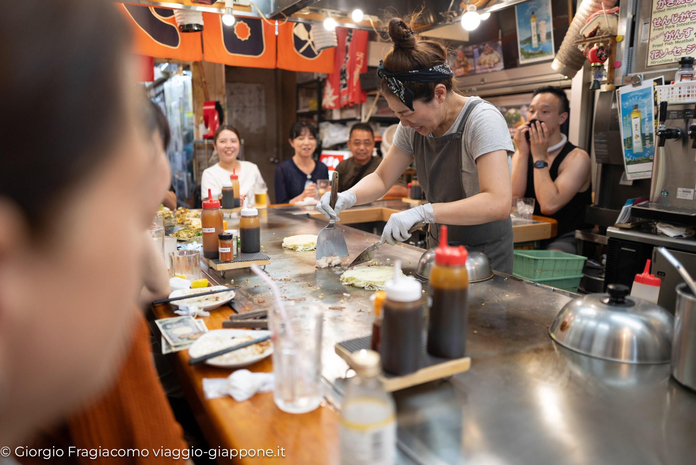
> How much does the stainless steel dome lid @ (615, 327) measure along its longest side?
The real-world length of the stainless steel dome lid @ (615, 327) comes to approximately 8.1 inches.
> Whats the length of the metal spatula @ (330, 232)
In real life, the metal spatula @ (330, 232) is about 9.6 inches long.
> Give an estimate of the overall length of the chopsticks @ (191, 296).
The length of the chopsticks @ (191, 296) is about 7.6 inches.
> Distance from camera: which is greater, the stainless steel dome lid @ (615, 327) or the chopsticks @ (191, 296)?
Of the stainless steel dome lid @ (615, 327) and the chopsticks @ (191, 296), the more distant from the viewpoint is the chopsticks.
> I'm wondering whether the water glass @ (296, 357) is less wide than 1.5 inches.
no
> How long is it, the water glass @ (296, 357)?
A ruler laid along the water glass @ (296, 357) would read about 6.4 inches.
